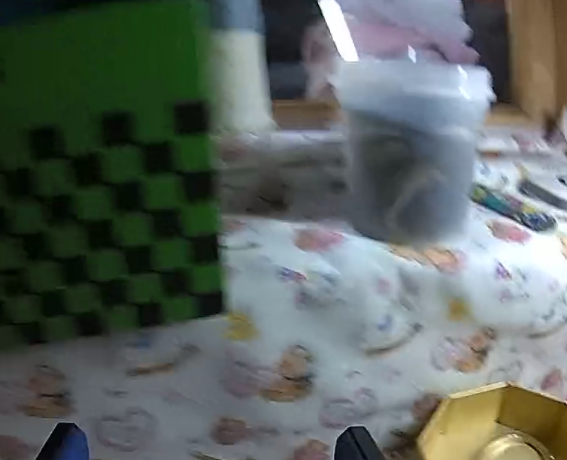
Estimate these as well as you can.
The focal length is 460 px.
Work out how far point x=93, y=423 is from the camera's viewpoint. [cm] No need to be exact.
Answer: 22 centimeters
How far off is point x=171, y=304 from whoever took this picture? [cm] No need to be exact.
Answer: 19 centimeters
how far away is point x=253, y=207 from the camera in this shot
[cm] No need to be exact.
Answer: 32 centimeters
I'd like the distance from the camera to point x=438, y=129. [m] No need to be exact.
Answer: 0.24 meters
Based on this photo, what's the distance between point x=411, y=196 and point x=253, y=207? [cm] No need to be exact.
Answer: 12 centimeters
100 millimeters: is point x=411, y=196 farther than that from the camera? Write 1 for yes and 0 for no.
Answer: 1
